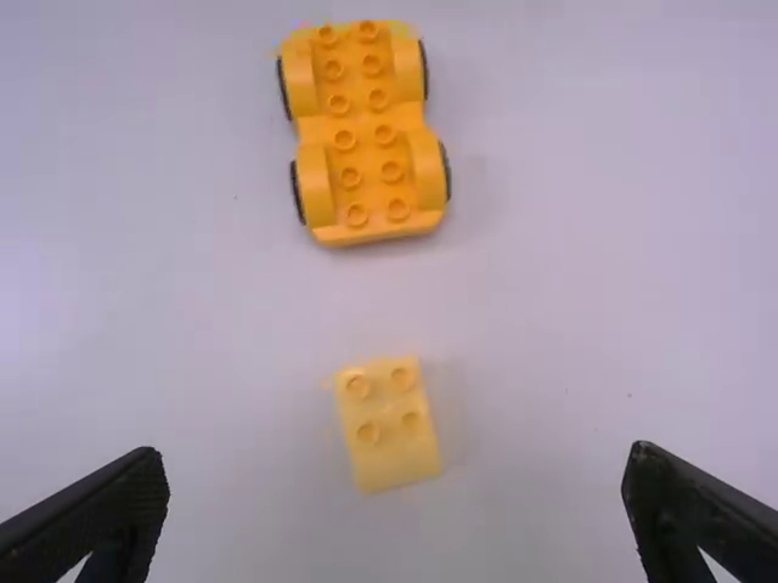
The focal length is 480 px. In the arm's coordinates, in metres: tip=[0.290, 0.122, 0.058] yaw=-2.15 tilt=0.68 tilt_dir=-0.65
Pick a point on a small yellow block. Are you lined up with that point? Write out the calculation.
Small yellow block: pixel (390, 437)
Spot straight below the gripper: (382, 442)
Error right in the image ≈ 0.003 m
Error up in the image ≈ 0.002 m
Image right, in the arm's axes = (cos(yaw), sin(yaw)) = (cos(-2.15), sin(-2.15)) = (-0.547, -0.837)
Image up, in the arm's axes = (-sin(yaw), cos(yaw)) = (0.837, -0.547)
Move = error right × image right + error up × image up = 0.003 × (-0.547, -0.837) + 0.002 × (0.837, -0.547) = (0.000, -0.004) m
New position = tip + move = (0.290, 0.122) + (0.000, -0.004) = (0.290, 0.118) m
Distance to move = √(0.000² + (-0.004)²) = 0.004 m
Lined up (within 0.02 m)? 0.004 < 0.02, so yes
